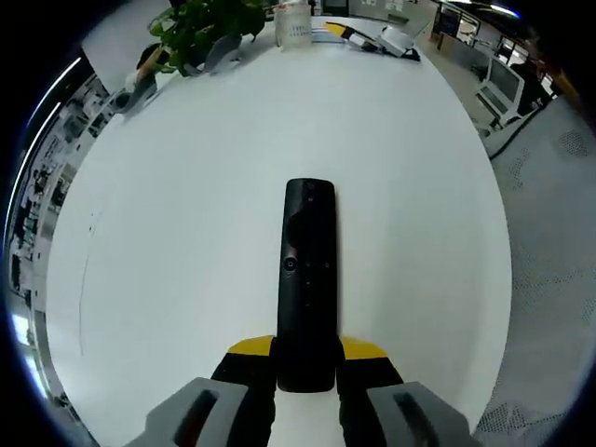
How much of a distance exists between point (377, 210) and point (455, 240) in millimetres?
77

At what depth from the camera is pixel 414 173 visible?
0.158 meters

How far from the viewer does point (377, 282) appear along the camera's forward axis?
13.1cm

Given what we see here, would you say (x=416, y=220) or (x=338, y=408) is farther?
(x=416, y=220)

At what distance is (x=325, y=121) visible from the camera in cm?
18.6

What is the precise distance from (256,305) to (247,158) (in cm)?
13.6

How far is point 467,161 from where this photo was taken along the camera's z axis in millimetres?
163

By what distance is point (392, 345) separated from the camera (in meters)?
0.116

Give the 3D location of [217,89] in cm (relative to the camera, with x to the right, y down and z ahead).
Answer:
(-16.1, -26.3, 24.1)

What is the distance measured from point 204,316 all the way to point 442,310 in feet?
0.610

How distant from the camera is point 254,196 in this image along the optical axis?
0.523 ft

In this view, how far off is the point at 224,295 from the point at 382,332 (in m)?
0.118

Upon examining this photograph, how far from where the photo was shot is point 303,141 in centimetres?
17.7

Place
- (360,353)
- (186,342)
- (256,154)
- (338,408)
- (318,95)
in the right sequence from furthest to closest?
(318,95) → (256,154) → (186,342) → (338,408) → (360,353)

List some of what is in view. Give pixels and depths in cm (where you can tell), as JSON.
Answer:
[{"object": "green leafy potted plant", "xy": [207, 26]}, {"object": "clear plastic container", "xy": [292, 20]}, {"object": "large white oval desk", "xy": [186, 233], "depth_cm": 15.4}]

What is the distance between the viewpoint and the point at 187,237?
0.152 metres

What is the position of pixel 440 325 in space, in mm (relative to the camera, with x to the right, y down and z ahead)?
(100, 66, 116)

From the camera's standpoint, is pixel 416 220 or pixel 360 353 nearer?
pixel 360 353
